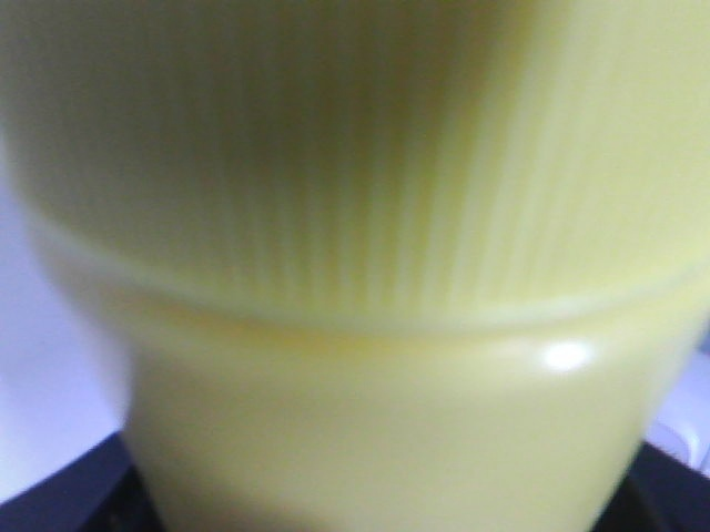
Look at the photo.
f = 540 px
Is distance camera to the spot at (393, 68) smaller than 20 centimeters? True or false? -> True
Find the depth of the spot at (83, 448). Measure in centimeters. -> I'd estimate 27.2 centimeters.
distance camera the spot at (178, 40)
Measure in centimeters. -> That's 6.1 centimeters.
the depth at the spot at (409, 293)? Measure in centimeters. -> Somewhere near 10.0 centimeters.
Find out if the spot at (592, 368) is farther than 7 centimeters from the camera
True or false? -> True
